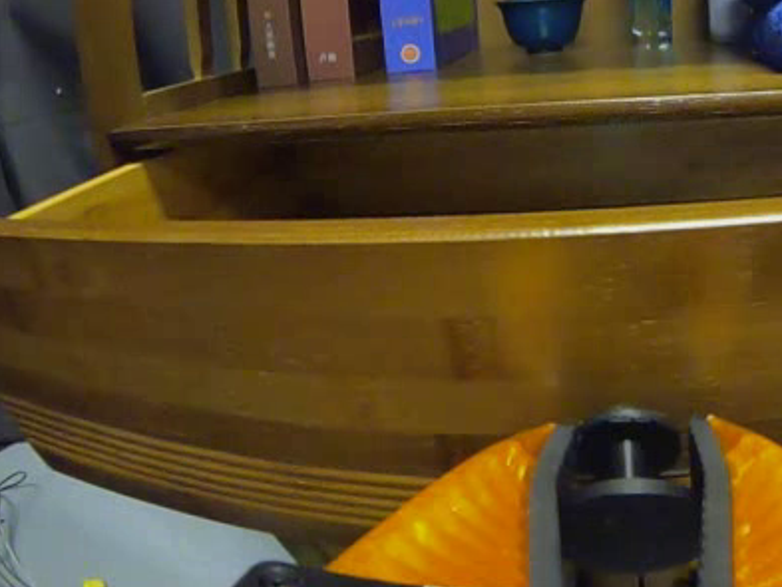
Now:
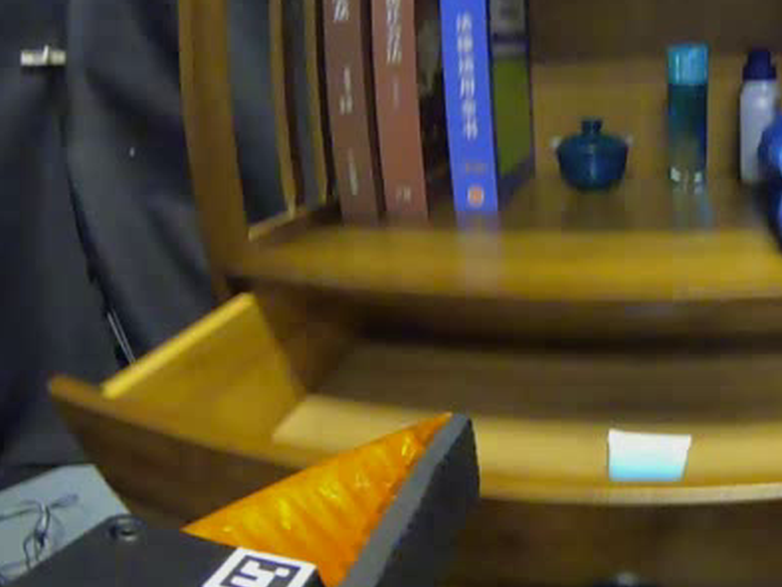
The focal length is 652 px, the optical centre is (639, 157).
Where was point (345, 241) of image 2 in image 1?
[258, 101]
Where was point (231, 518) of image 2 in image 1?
on the gripper
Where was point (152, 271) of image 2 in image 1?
hidden
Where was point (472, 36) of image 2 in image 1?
out of view
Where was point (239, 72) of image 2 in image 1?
out of view
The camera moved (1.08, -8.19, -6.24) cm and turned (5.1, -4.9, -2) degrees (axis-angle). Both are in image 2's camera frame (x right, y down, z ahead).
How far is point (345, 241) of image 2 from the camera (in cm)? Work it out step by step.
In image 1: (258, 101)
Lens distortion: too large to triangulate
Depth by eye ≈ 42.3 cm
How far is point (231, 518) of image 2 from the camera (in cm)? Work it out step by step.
In image 1: it moves with the camera, so can't triangulate
Depth by eye ≈ 7.8 cm
